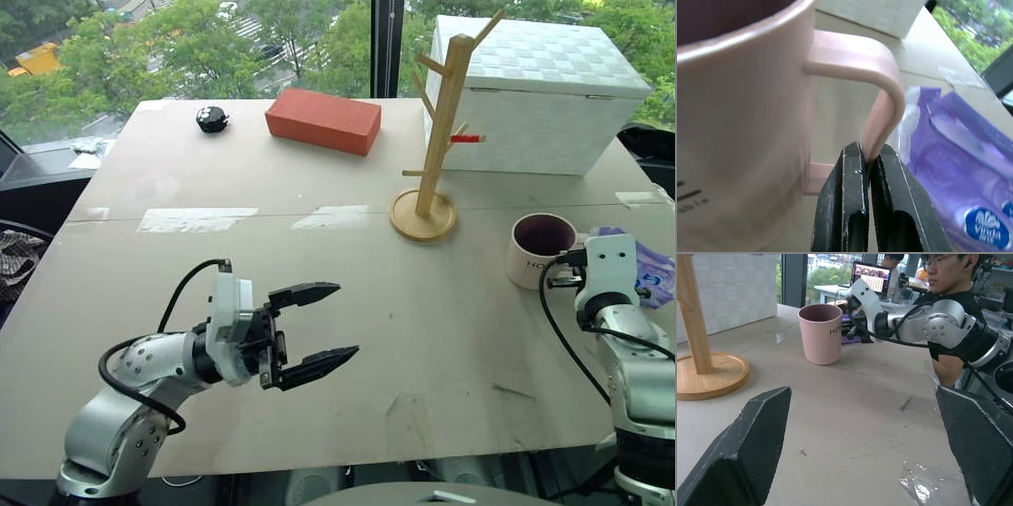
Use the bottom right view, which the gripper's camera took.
would the mug located at <820, 332> be more than 13 centimeters across
(A) No (B) Yes
(A)
Please tell me how long the mug located at <820, 332> is.
(A) 6.7 centimeters (B) 12.0 centimeters (C) 3.8 centimeters (D) 21.4 centimeters
(B)
Do you think the person located at <955, 275> or the mug located at <820, 332> is closer to the camera?
(A) the person (B) the mug
(B)
